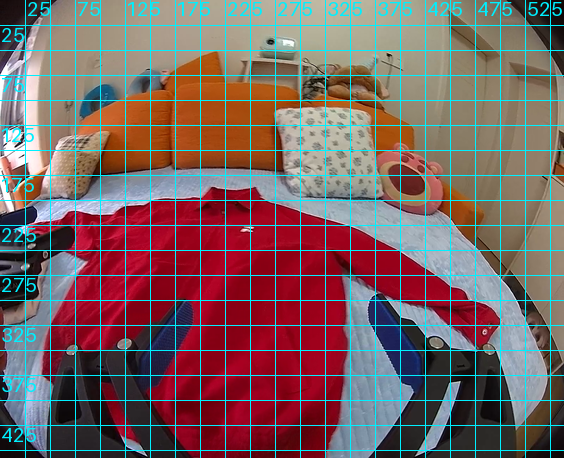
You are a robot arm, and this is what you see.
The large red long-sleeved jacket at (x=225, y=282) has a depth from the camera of 0.345m.
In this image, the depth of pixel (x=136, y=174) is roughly 0.875m.
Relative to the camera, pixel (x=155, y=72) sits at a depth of 0.840m.
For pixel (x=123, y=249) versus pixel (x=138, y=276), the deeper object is pixel (x=123, y=249).
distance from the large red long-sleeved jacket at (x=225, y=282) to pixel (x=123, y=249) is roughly 0.286m
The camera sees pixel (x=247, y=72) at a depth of 0.862m.
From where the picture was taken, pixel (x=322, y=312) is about 0.333m away.
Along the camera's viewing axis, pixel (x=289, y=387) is 0.215m out.
